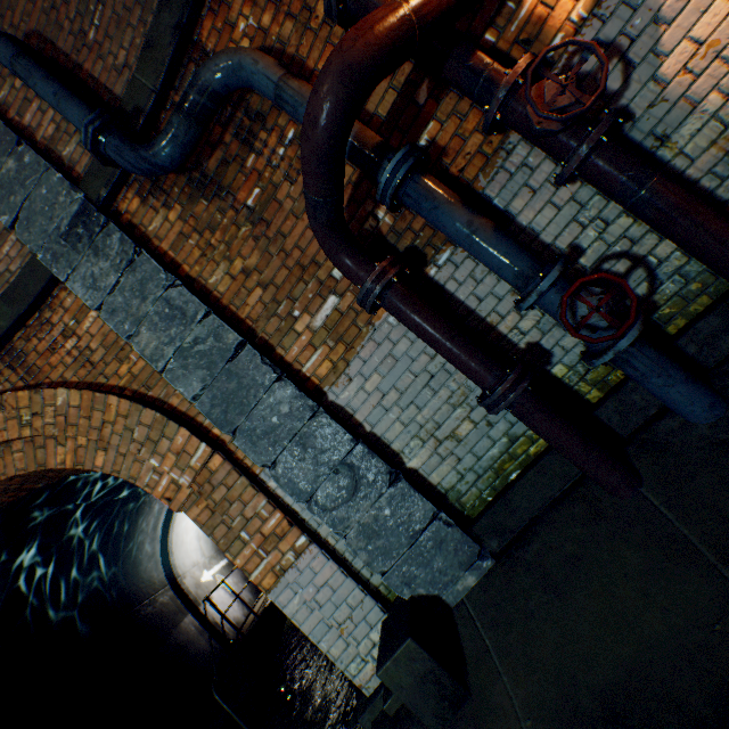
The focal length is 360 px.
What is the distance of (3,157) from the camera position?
3.15 m

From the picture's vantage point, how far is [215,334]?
2836 mm

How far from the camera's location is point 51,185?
308 cm

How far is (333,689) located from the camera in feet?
16.2

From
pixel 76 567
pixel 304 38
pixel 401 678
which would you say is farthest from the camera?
pixel 76 567

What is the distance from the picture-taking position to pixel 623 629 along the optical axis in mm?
1747

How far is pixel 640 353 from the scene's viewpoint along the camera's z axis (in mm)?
1956

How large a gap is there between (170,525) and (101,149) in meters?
9.97

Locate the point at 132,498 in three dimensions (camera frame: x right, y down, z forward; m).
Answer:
(-5.05, 2.91, 7.93)

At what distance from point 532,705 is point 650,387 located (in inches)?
69.8

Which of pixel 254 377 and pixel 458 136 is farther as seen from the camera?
pixel 254 377

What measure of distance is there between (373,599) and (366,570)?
0.66ft

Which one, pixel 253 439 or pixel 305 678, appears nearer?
pixel 253 439

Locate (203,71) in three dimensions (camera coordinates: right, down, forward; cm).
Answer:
(-106, -193, 240)

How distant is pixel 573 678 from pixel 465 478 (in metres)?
1.18

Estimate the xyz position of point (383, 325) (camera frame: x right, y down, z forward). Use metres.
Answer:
(0.14, -0.29, 2.73)

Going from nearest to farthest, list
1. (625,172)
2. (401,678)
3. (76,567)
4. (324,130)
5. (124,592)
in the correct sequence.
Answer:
(324,130), (625,172), (401,678), (76,567), (124,592)

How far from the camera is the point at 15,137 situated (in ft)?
10.3

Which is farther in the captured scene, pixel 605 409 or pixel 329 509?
pixel 329 509

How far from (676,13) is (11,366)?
522 cm

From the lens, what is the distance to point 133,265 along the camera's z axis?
295 cm

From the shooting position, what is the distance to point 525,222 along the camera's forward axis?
2.32 meters

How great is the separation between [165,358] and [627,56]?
3505 mm
